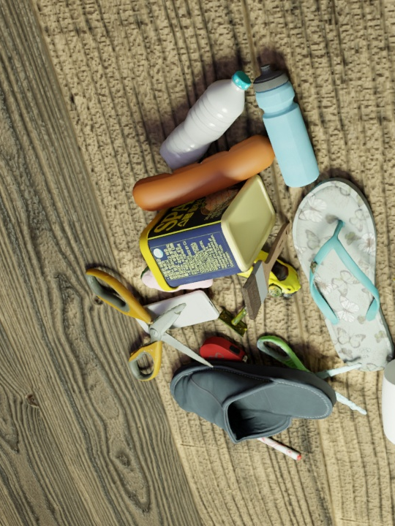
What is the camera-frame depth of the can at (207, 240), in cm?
75.0
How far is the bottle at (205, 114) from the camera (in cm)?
72.9
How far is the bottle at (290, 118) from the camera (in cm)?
70.4
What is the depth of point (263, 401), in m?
0.865
